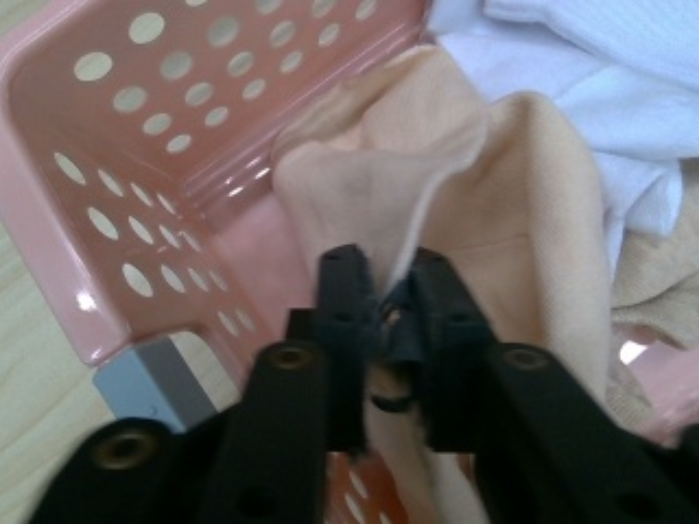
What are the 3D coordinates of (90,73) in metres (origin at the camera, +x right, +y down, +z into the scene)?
(-0.060, -0.043, 0.106)

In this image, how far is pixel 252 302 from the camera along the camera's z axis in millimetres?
167

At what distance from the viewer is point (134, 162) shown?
0.139m

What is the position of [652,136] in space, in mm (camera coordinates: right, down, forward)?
(79, -33, 125)

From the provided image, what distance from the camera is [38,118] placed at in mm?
100

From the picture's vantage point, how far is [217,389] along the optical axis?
16.9cm

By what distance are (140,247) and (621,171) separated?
12.3cm

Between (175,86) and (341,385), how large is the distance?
0.318 feet

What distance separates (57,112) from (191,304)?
54mm

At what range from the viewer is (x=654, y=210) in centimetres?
12.8

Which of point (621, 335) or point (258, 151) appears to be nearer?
point (621, 335)

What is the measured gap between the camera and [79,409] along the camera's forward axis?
171 mm

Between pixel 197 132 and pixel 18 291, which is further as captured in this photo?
pixel 18 291

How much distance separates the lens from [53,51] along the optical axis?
0.316 ft

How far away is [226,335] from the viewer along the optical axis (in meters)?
0.126

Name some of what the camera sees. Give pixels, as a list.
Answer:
- peach cloth [520,219]

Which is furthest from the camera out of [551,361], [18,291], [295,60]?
[18,291]

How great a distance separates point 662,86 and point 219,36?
0.120m
